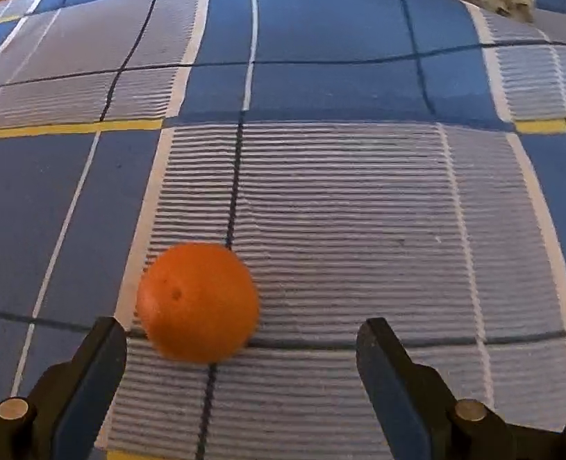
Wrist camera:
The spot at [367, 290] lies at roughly 15 centimetres from the camera.
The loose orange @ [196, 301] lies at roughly 12 centimetres from the camera.
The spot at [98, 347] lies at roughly 9 centimetres from the camera.
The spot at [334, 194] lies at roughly 18 centimetres from the camera.
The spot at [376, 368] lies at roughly 10 centimetres from the camera.
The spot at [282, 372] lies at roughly 14 centimetres from the camera.
